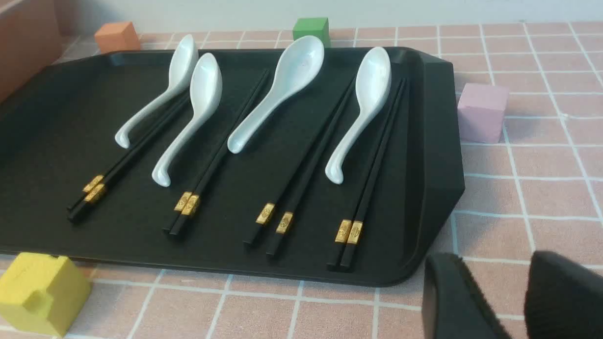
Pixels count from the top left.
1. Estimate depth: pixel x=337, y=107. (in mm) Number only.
430
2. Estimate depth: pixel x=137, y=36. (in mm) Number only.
661
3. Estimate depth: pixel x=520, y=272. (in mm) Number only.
269
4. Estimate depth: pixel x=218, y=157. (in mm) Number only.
393
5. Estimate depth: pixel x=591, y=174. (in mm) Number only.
324
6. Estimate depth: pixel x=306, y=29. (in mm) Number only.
512
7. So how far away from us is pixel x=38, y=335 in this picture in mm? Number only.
287
